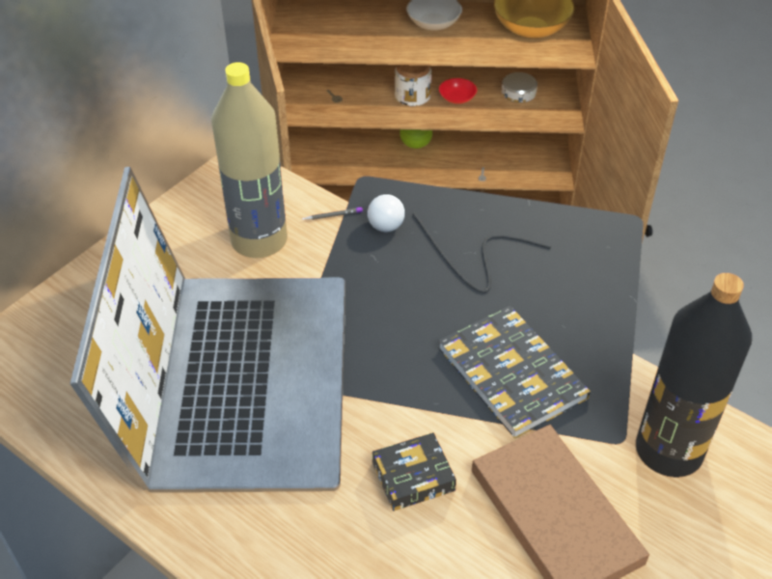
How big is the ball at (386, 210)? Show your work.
Real size ≈ 5.4 cm
Edge pixels: (386, 195), (386, 231)
Size in pixels = 231 - 195 = 36 px
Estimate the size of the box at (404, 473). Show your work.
Real size ≈ 8.7 cm
Edge pixels: (380, 481), (446, 460)
Size in pixels = sqrt((446 - 380)^2 + (481 - 460)^2) = 69 px
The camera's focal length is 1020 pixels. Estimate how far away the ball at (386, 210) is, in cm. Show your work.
Depth = focal length * real size / size in pixels = 1020 * 5.4 / 36 = 153.0 cm
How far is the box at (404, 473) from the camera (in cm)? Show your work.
Depth = focal length * real size / size in pixels = 1020 * 8.7 / 69 = 128.6 cm
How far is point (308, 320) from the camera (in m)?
1.444
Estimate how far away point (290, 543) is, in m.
1.221
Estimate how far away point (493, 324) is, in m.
1.431
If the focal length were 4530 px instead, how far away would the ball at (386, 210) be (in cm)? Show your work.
Depth = focal length * real size / size in pixels = 4530 * 5.4 / 36 = 679.5 cm
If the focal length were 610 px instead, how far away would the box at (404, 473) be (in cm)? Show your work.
Depth = focal length * real size / size in pixels = 610 * 8.7 / 69 = 76.9 cm
